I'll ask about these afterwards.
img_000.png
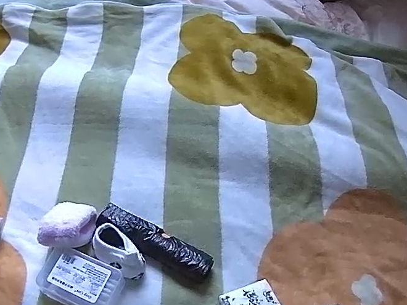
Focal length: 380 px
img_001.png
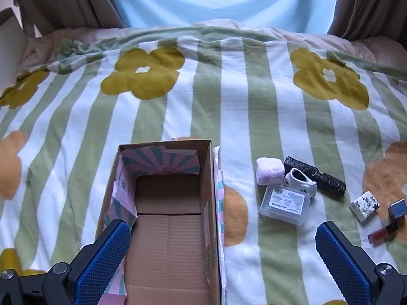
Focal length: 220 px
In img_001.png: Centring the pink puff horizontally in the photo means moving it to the left.
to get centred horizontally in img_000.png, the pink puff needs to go right.
